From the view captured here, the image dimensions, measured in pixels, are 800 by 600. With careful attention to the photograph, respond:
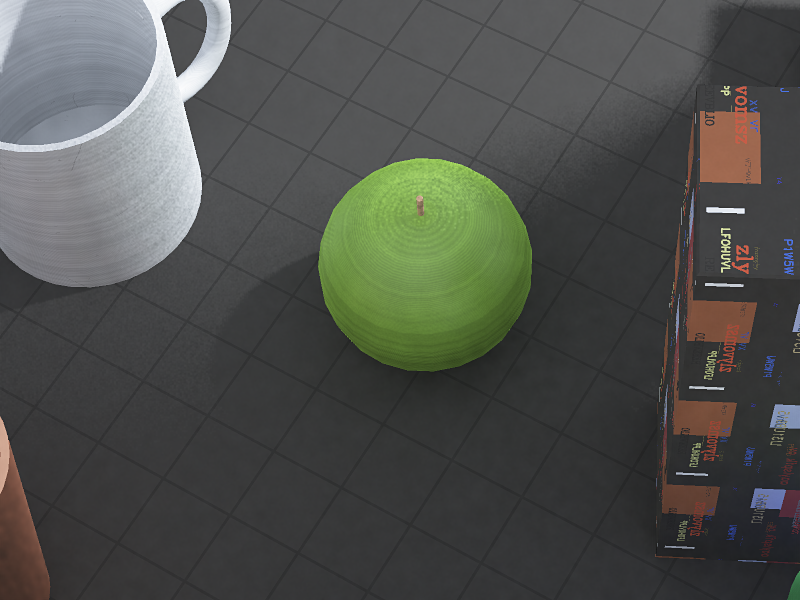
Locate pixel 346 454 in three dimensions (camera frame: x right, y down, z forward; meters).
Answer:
(-0.021, 0.059, 0.780)

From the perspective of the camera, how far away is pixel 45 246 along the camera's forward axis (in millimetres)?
797

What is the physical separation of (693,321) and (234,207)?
29.2 centimetres

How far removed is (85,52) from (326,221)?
120 millimetres

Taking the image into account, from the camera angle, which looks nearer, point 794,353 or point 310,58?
point 794,353

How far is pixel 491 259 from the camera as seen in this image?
29.29 inches

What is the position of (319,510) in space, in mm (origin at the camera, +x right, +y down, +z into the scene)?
(-30, 80, 769)

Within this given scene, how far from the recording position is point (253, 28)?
2.895 ft

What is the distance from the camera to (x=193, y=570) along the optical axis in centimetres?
76.0

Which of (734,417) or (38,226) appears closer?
(734,417)

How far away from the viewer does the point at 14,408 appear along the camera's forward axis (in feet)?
2.617

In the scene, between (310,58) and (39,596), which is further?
(310,58)

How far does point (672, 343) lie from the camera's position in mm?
689

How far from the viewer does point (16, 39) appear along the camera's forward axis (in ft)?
2.659

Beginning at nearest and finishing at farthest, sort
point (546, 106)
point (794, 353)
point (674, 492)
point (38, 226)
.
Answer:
point (794, 353)
point (674, 492)
point (38, 226)
point (546, 106)

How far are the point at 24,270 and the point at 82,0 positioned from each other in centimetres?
11.3

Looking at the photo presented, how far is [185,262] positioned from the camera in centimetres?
82.6

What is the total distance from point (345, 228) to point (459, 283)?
1.92 inches

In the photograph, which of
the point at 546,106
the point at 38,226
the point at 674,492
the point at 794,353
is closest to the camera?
the point at 794,353

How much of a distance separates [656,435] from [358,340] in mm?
120

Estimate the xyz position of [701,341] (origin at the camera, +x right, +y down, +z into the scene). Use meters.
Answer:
(0.090, 0.012, 0.604)

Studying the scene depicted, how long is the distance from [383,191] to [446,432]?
0.099m

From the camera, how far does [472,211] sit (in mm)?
746
